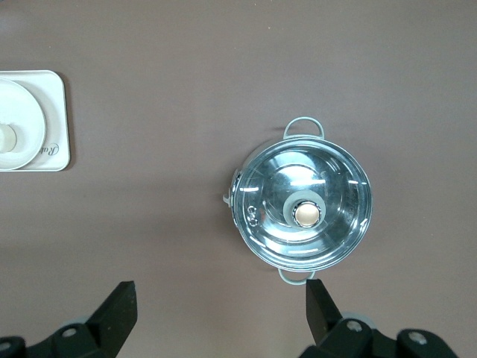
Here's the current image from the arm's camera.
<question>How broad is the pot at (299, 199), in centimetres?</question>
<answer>~24.4 cm</answer>
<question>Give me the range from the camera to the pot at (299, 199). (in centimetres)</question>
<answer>~46.8 cm</answer>
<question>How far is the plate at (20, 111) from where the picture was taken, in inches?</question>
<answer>~25.1 in</answer>
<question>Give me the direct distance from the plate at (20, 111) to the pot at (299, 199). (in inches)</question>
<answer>~25.1 in</answer>
